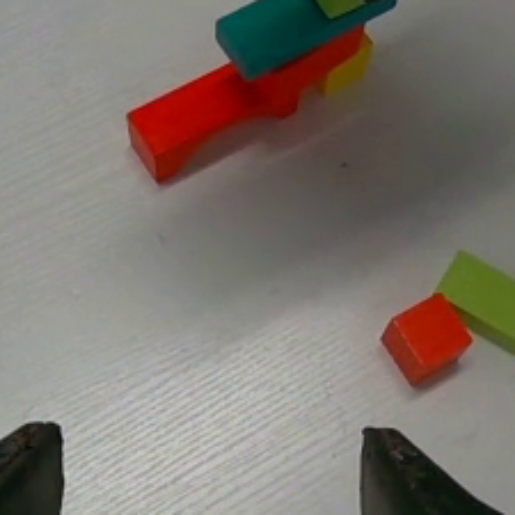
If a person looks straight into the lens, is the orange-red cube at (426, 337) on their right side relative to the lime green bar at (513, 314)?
yes
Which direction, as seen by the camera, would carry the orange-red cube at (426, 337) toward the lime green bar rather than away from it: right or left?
right
